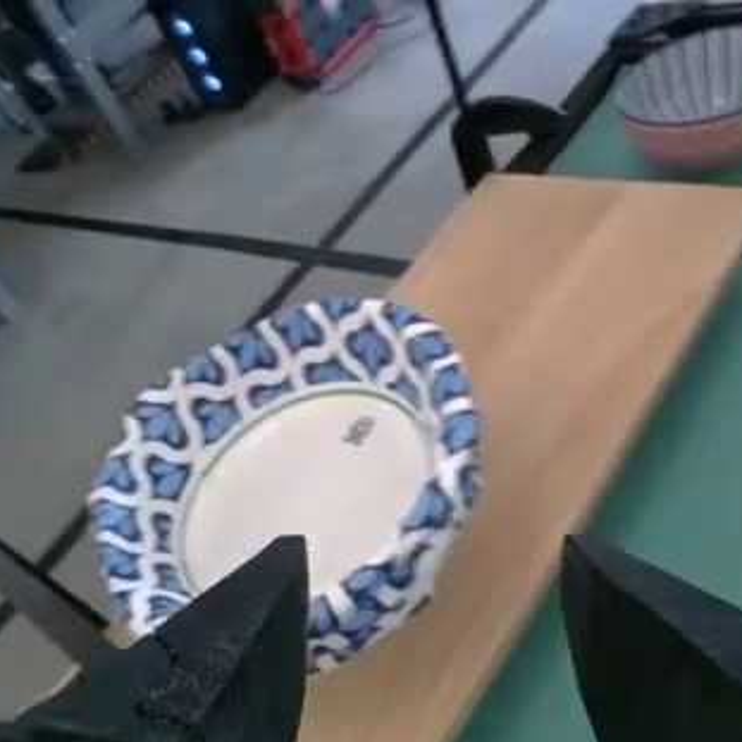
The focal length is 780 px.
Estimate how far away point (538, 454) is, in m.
0.380
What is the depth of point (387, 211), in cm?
241.8
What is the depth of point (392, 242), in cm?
229.3
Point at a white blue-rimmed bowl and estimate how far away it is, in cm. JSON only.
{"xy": [301, 437], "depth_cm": 39.6}
